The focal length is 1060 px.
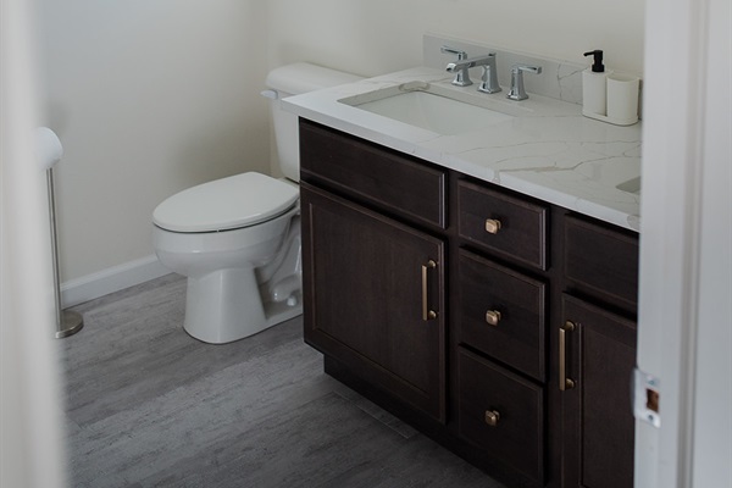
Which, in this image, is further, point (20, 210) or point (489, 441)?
point (489, 441)

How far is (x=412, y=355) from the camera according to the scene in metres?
2.57

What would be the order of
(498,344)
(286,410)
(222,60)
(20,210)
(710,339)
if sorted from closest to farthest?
(20,210) → (710,339) → (498,344) → (286,410) → (222,60)

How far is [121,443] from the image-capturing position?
273cm

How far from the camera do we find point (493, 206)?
7.18 feet

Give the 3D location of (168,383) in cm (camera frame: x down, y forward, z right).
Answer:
(40, 301, -56)

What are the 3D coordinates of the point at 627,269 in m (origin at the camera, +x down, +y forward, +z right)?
(0.05, 1.93, 0.48)

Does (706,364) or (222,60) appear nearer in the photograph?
(706,364)

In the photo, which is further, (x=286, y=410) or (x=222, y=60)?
(x=222, y=60)

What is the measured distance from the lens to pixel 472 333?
2367 mm

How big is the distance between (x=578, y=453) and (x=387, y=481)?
545 millimetres

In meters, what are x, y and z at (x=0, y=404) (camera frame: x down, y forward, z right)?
(0.08, 0.50, -0.17)

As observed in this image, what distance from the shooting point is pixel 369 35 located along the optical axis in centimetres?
323

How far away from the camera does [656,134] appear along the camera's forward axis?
96 cm

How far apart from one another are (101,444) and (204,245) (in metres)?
0.63

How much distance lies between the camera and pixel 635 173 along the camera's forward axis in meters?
2.11

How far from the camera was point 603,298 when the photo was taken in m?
2.02

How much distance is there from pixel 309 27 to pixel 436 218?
1.32 m

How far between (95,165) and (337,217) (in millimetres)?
1112

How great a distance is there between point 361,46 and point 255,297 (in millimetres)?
836

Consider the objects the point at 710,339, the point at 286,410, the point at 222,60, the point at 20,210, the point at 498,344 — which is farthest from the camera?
the point at 222,60

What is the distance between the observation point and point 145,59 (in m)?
3.42

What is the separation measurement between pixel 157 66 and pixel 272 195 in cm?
64
